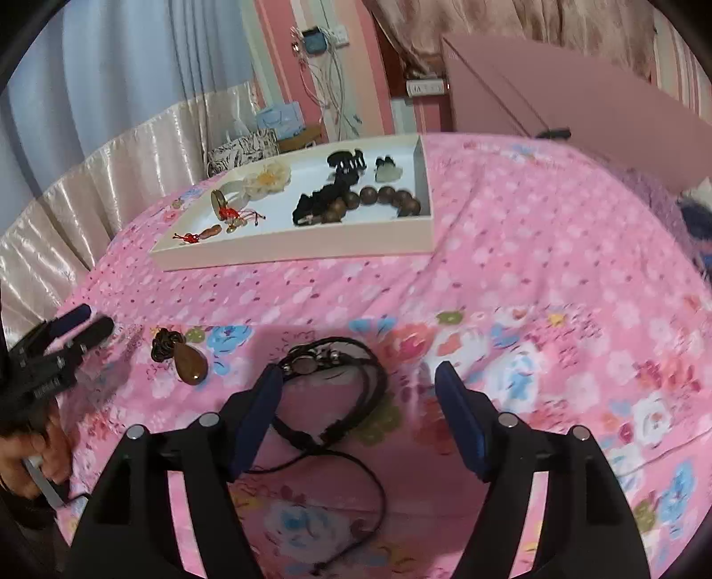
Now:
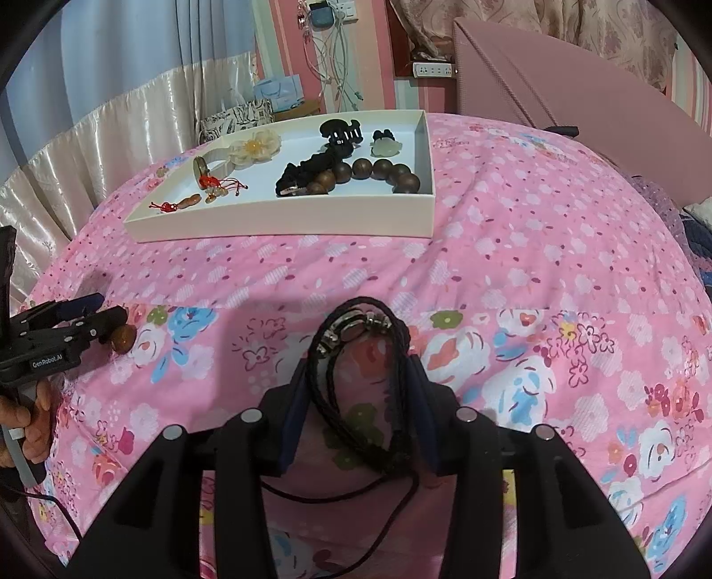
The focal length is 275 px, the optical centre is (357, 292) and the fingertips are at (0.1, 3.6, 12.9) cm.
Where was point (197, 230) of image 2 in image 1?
[223, 259]
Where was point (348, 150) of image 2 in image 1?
[354, 178]
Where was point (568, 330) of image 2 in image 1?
[557, 320]
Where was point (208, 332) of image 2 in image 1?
[247, 346]
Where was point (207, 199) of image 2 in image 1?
[227, 230]
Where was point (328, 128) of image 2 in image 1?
[334, 159]
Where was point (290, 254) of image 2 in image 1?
[313, 275]
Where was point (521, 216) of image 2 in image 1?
[512, 225]
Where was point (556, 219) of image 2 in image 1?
[544, 225]
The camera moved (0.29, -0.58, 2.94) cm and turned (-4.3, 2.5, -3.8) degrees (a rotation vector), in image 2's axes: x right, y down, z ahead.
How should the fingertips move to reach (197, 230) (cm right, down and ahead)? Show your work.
In image 1: (223, 259)
Lens distortion: too large to triangulate
Depth by eye ≈ 21.4 cm
Right of the camera ≈ -14.5 cm
Down from the camera ≈ -5.6 cm
From the fingertips = (right, down, depth) − fingertips = (-14.5, -5.6, 21.4) − (0.1, 3.6, 12.9) = (-14.6, -9.2, 8.5) cm
If I closed now, would that point be between the fingertips? no
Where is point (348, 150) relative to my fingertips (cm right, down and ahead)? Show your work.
In image 1: (354, 178)
Lens distortion: small
Corrected for the turn = (354, 178) rotated by (4.3, -2.5, 3.8) degrees = (350, 153)
Shift in y = 153 − 150 = 3 px, too small to triangulate
Depth by eye ≈ 27.6 cm
Right of the camera ≈ -1.0 cm
Down from the camera ≈ -15.8 cm
From the fingertips = (right, down, depth) − fingertips = (-1.0, -15.8, 27.6) − (0.1, 3.6, 12.9) = (-1.1, -19.4, 14.7) cm
If I closed now, would that point be between the fingertips? no
